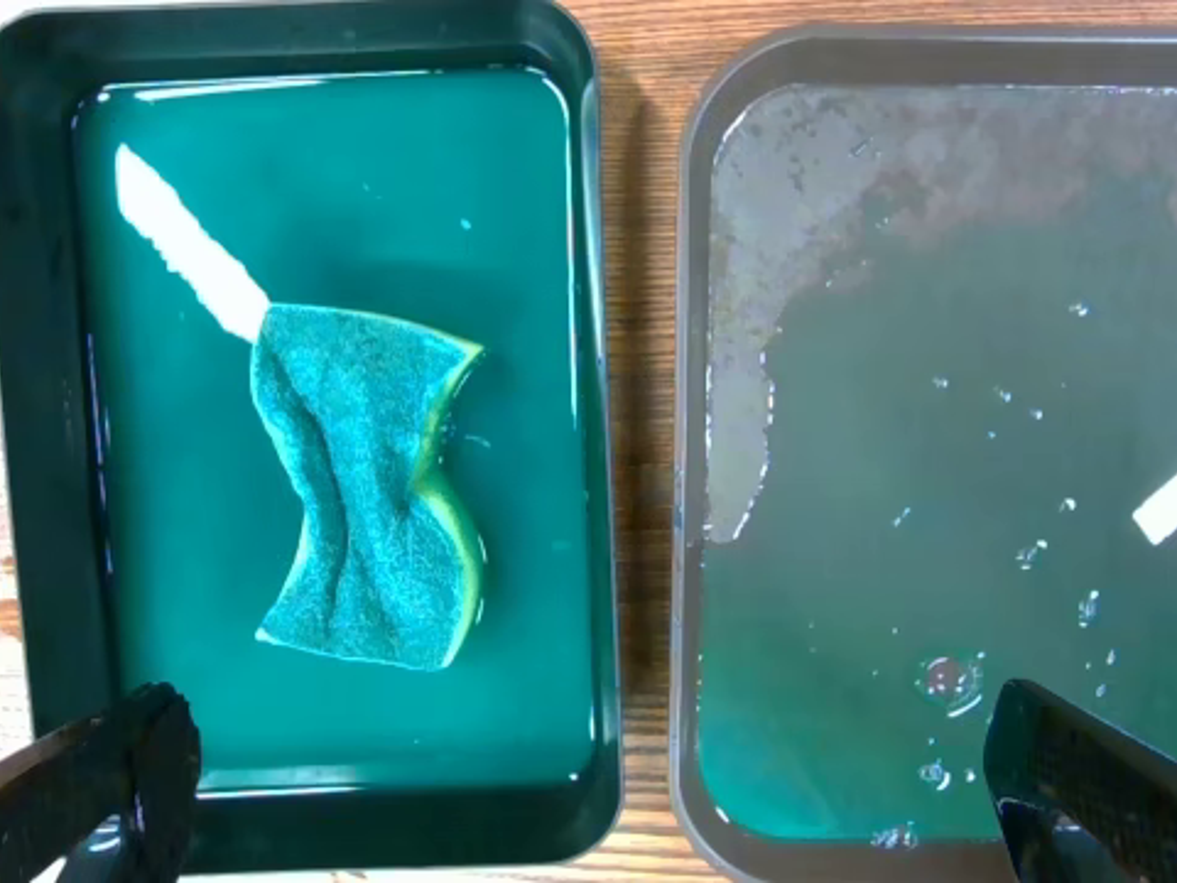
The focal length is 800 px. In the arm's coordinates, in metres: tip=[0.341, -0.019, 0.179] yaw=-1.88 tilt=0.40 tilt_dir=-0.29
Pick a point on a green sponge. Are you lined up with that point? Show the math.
Green sponge: at (359, 371)
Going straight down, the gripper lands at: (593, 515)
Error right in the picture ≈ -0.073 m
Error up in the picture ≈ 0.046 m
Picture right, in the arm's axes = (cos(yaw), sin(yaw)) = (cos(-1.88), sin(-1.88)) = (-0.304, -0.953)
Picture up, in the arm's axes = (-sin(yaw), cos(yaw)) = (0.953, -0.304)
Move = error right · picture right + error up · picture up = -0.073 · (-0.304, -0.953) + 0.046 · (0.953, -0.304) = (0.066, 0.056) m
New position = tip + move = (0.341, -0.019) + (0.066, 0.056) = (0.407, 0.037) m
Length of the move = √(0.066² + 0.056²) = 0.087 m
Lined up (within 0.02 m)? 0.087 ≥ 0.02, so no
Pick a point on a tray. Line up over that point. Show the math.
Tray: at (386, 773)
Going straight down, the gripper lands at: (593, 515)
Error right in the picture ≈ -0.075 m
Error up in the picture ≈ -0.098 m
Picture right, in the arm's axes = (cos(yaw), sin(yaw)) = (cos(-1.88), sin(-1.88)) = (-0.304, -0.953)
Picture up, in the arm's axes = (-sin(yaw), cos(yaw)) = (0.953, -0.304)
Move = error right · picture right + error up · picture up = -0.075 · (-0.304, -0.953) + (-0.098) · (0.953, -0.304) = (-0.071, 0.101) m
New position = tip + move = (0.341, -0.019) + (-0.071, 0.101) = (0.270, 0.082) m
Length of the move = √((-0.071)² + 0.101²) = 0.123 m
Already lined up (within 0.02 m)? 0.123 ≥ 0.02, so no
